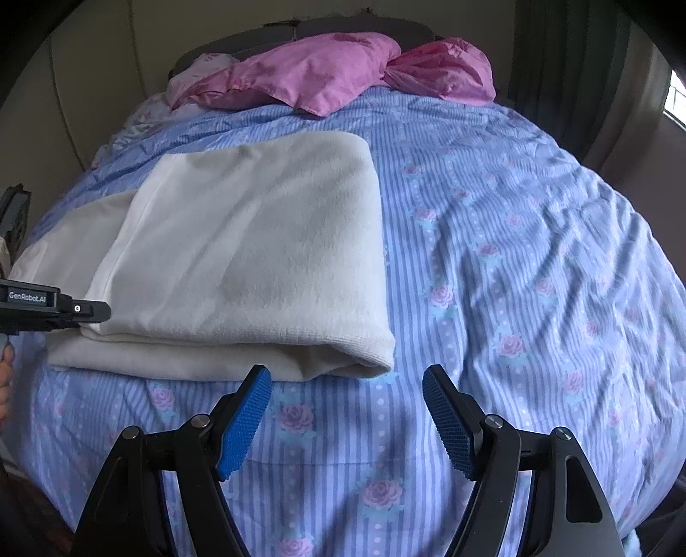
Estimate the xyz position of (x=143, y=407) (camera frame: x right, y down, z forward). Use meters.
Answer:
(-0.151, 0.084, 0.139)

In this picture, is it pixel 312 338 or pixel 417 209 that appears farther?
pixel 417 209

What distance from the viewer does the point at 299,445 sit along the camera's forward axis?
0.135 metres

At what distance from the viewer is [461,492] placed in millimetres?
110

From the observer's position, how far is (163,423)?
0.445 feet

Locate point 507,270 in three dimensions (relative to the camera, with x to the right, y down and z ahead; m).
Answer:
(0.138, -0.021, 0.195)

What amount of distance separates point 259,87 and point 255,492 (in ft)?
2.001

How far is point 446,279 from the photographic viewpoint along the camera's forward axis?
7.69 inches

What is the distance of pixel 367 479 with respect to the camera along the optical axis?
0.401 ft

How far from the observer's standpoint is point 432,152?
30.1 centimetres

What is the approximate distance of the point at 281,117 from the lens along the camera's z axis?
1.285 feet

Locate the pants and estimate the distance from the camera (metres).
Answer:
(257,257), 0.163 metres

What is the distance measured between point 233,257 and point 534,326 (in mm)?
230

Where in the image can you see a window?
(675, 103)

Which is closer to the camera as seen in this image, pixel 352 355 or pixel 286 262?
pixel 352 355

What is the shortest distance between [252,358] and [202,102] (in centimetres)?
68.1

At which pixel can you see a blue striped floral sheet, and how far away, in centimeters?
(515,279), 19.0 centimeters

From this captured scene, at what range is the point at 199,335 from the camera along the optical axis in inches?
5.08

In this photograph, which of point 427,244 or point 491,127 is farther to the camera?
point 491,127

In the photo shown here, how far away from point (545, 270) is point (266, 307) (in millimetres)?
236
